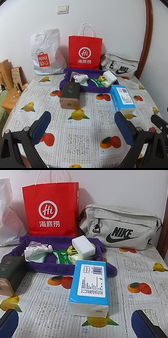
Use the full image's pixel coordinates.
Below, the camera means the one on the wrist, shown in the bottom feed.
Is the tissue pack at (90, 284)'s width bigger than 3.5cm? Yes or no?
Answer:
yes
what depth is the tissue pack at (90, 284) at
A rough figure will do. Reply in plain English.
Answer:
That's 32cm.
